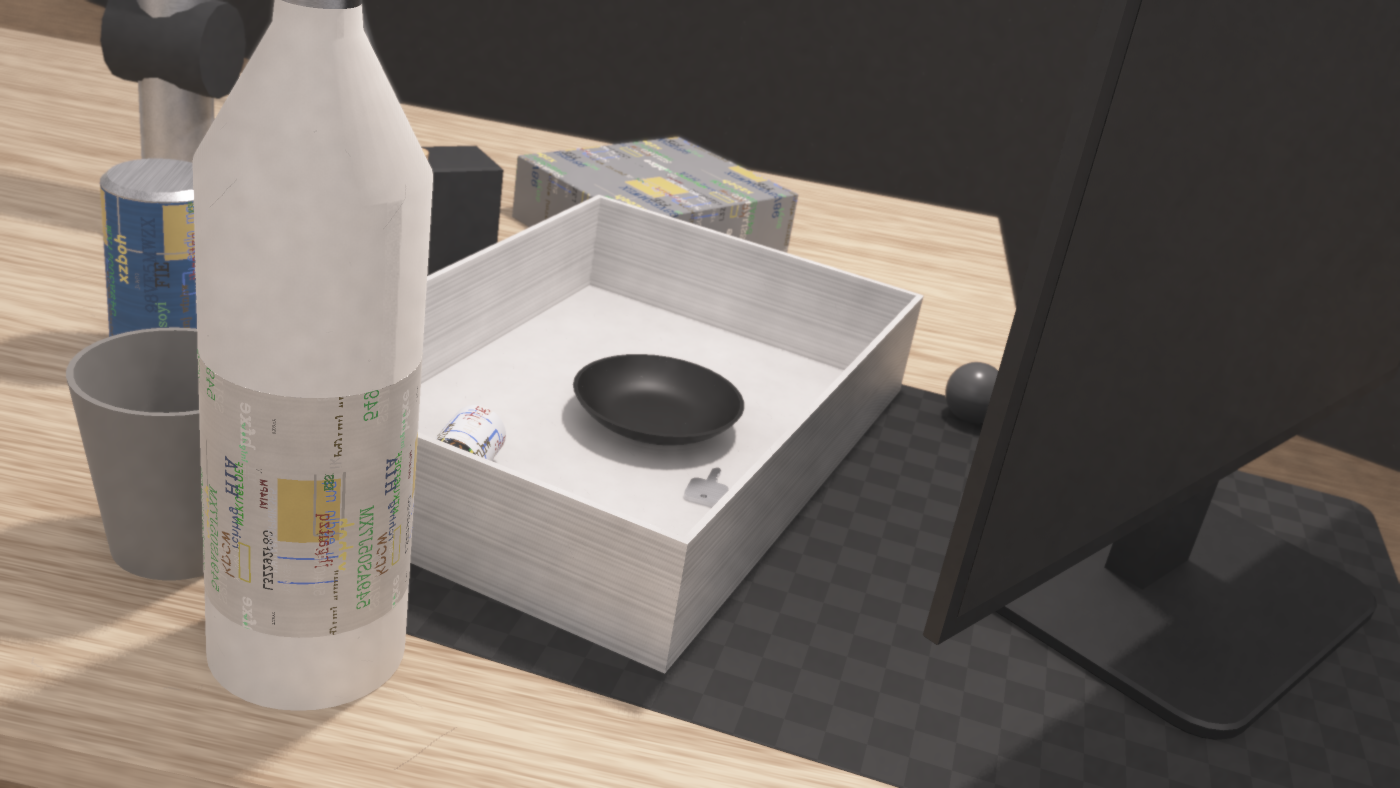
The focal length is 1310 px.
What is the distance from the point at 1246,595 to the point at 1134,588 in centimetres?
6.9

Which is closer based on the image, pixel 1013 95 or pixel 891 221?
pixel 891 221

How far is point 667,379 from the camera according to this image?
872 mm

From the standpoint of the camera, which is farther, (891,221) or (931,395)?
(891,221)

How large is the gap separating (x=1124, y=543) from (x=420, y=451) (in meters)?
0.393

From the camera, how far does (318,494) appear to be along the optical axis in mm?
519

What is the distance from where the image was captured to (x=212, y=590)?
55.6 cm

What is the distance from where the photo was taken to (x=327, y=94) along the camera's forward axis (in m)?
0.464

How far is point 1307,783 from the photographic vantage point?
0.627 metres

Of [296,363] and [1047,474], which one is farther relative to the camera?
[1047,474]

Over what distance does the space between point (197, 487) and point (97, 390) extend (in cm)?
7.5

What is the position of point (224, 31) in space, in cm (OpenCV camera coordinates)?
(-33.8, -25.8, 93.0)

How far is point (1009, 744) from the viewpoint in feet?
2.031

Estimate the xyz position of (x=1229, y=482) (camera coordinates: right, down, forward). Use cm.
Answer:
(36.1, 6.0, 89.3)

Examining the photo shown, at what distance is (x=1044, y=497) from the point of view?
0.555m

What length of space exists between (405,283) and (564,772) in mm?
220

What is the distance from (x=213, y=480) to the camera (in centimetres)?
52.9
